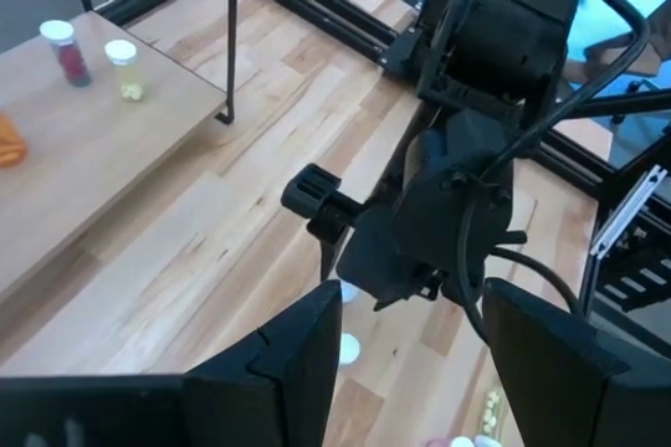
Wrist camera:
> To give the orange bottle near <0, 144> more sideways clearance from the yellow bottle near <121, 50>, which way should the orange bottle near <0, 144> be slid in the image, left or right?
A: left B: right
A
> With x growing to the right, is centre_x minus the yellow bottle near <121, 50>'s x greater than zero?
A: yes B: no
A
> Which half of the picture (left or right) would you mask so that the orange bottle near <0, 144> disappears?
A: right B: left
B
